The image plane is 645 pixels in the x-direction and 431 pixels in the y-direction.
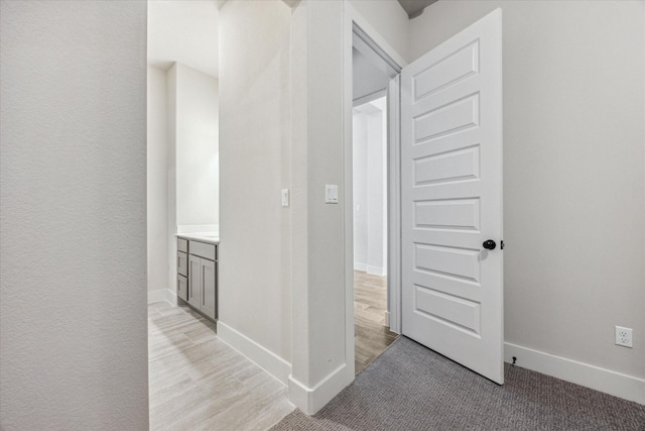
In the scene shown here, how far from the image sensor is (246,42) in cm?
202

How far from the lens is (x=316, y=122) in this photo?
147 cm

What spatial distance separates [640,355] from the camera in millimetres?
1478

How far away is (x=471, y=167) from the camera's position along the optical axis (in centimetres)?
175

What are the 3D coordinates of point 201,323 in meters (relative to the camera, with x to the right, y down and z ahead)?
(-1.21, 1.07, 2.63)

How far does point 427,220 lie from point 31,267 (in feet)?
6.85

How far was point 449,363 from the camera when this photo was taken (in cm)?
185

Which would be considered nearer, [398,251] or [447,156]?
[447,156]

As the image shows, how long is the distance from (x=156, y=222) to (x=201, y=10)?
234 cm

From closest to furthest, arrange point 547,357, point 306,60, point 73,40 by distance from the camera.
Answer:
1. point 73,40
2. point 306,60
3. point 547,357

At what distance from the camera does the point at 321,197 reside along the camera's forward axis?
4.91ft

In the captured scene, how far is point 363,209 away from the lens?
5062mm

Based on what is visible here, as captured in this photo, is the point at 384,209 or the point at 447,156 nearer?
the point at 447,156

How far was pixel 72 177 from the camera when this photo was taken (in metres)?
0.72

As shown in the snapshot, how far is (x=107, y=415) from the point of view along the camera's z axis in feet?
2.52

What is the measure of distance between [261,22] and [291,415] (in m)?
2.48

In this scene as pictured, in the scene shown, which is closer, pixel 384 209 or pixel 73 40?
pixel 73 40

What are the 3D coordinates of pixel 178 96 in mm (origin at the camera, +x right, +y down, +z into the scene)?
(-1731, -1433, 3189)

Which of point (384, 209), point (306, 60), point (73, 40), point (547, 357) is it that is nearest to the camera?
point (73, 40)

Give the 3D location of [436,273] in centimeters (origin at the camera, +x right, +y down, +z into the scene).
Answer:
(87, 44, 200)

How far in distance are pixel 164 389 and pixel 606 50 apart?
11.0ft

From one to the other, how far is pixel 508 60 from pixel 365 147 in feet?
10.3

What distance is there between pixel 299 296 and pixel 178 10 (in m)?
2.72
